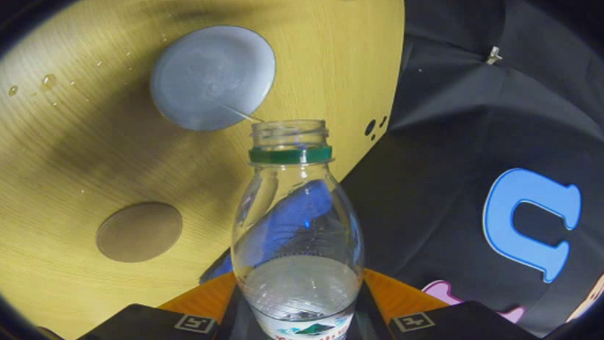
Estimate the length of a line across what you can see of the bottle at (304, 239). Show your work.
Actual size ≈ 5.6 cm
Endpoints: (232, 239), (361, 239)
Apparent size = 361 - 232 = 129 px
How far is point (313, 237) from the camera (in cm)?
9.1
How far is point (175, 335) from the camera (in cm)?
6.2
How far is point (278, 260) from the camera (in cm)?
9.2
